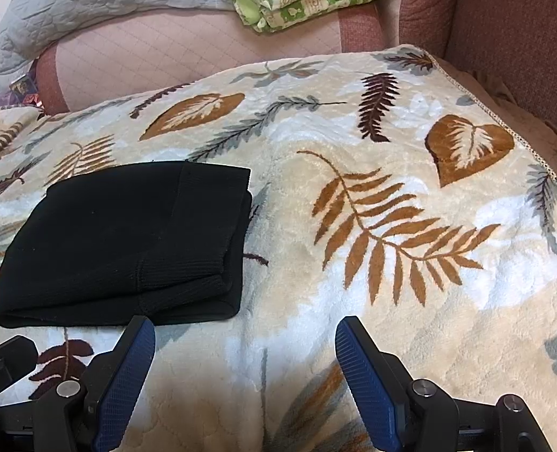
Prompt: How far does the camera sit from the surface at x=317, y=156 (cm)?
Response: approximately 27.8 cm

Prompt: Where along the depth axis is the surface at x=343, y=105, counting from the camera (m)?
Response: approximately 0.416 m

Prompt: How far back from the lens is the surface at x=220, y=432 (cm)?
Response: approximately 15.3 cm

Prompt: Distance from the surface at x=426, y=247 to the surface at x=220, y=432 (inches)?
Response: approximately 7.3 in

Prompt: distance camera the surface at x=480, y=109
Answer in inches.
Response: approximately 15.5 in

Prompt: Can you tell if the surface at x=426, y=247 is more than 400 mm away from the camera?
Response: no

